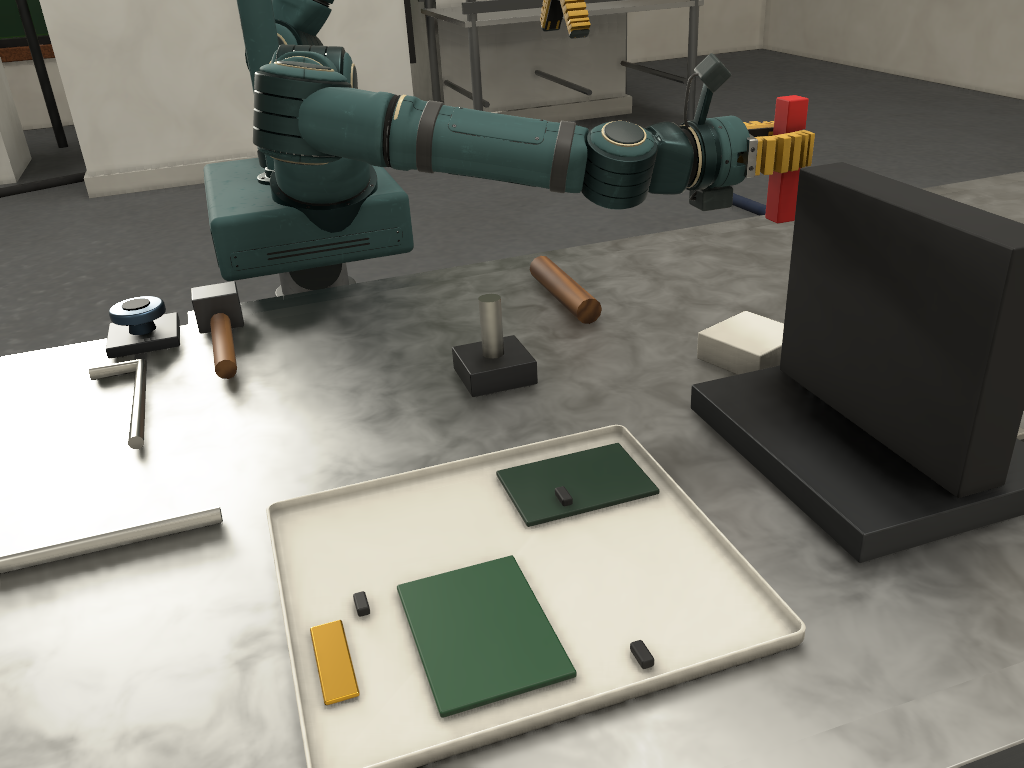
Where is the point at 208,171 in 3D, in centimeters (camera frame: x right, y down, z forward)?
(-53.4, -37.4, 155.2)

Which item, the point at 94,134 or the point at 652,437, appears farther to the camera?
the point at 94,134

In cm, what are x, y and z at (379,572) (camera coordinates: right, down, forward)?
(-11.1, 15.7, 73.7)

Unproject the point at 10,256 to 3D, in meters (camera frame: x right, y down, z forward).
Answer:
(-2.415, -0.614, 4.252)

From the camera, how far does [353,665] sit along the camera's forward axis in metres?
0.646

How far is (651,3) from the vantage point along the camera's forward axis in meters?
5.285

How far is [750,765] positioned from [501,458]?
0.392m

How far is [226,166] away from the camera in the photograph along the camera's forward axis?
5.171 ft

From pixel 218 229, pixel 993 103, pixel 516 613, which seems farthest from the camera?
pixel 993 103

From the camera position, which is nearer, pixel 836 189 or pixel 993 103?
pixel 836 189

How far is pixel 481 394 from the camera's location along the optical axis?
1002 mm

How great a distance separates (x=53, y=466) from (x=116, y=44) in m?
4.709

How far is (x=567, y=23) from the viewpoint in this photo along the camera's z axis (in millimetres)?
1439

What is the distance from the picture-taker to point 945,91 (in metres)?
6.529

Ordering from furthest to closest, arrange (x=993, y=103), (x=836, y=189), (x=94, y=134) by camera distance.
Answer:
(x=993, y=103) → (x=94, y=134) → (x=836, y=189)

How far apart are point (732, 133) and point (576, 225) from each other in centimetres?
337.8

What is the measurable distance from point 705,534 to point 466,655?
241mm

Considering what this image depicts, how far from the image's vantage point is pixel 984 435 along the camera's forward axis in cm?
71.4

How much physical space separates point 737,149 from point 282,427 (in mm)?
558

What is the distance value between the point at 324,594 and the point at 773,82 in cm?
736.7

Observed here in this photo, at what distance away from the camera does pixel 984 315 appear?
0.674 metres

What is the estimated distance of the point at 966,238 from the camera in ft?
2.216

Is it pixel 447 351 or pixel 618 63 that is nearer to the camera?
pixel 447 351
